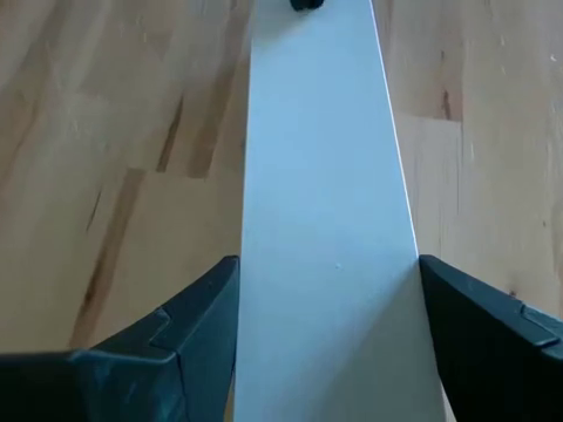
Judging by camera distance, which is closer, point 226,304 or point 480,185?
point 226,304

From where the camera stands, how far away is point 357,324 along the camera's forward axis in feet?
0.296

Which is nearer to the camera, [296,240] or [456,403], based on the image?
[456,403]

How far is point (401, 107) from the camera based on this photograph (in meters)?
0.207

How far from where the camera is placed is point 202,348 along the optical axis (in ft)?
0.224

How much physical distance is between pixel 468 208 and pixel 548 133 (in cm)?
6.6

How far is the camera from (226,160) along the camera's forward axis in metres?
0.200

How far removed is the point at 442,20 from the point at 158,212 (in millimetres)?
201

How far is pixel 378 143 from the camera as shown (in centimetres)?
11.7

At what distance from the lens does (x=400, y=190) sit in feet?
0.357

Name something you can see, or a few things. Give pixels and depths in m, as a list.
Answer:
- flat white strip (321, 235): 0.102 m

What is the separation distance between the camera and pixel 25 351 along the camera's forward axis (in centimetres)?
17.2

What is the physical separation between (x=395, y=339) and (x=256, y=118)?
0.257 ft

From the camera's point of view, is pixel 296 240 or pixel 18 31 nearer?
pixel 296 240

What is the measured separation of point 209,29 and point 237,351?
0.670 ft

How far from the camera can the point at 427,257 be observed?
0.104m

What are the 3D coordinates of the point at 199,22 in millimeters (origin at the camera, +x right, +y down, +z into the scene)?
(-49, -115, 234)

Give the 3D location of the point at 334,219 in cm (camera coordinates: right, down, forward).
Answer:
(1.5, 0.2, 10.4)
